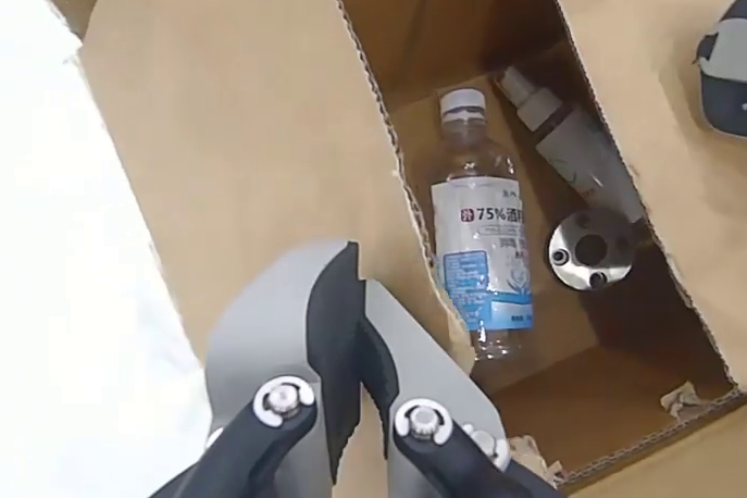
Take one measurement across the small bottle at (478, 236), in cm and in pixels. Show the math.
True size ≈ 17.3 cm
Endpoints: (462, 88), (493, 359)
Apparent size = √((493 - 462)² + (359 - 88)²) = 273 px
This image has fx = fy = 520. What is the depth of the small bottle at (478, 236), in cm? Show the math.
Distance = focal length · true size / apparent size = 520 · 17.3 / 273 = 33.0 cm
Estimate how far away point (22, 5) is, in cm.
35.3
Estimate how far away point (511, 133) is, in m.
0.367
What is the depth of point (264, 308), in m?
0.105
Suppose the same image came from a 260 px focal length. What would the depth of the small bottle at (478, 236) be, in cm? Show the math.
Distance = focal length · true size / apparent size = 260 · 17.3 / 273 = 16.5 cm
